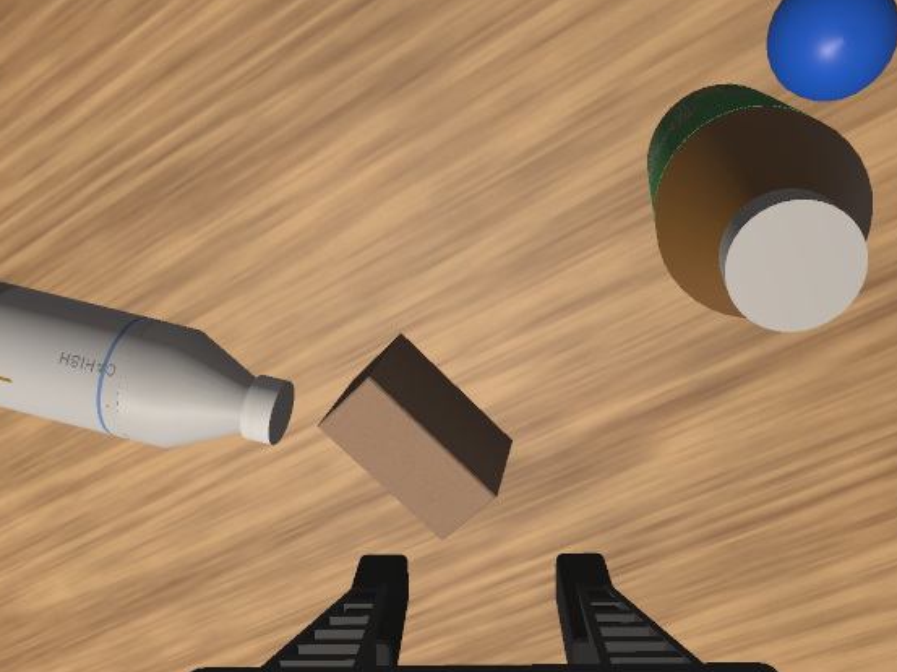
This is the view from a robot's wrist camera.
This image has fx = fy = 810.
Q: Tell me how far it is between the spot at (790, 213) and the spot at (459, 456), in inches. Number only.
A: 7.7
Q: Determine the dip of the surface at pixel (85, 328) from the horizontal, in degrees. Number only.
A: 64
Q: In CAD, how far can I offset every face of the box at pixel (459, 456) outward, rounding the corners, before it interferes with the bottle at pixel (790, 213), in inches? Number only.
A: 4.9
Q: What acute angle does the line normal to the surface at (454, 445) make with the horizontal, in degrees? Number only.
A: 1
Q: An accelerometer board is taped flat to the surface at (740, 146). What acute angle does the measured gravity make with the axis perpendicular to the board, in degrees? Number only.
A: 64
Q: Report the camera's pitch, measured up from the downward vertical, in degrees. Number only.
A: 24
